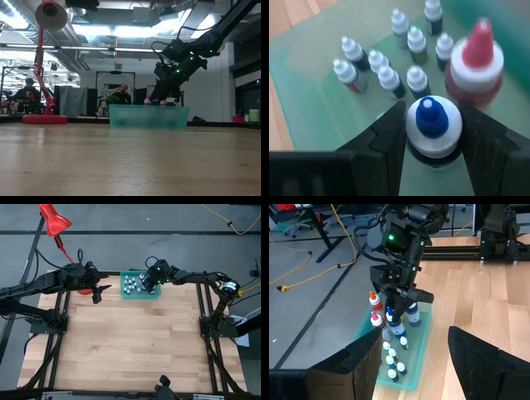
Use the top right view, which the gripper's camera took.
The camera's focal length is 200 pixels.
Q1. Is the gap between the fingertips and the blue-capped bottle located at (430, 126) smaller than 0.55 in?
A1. No.

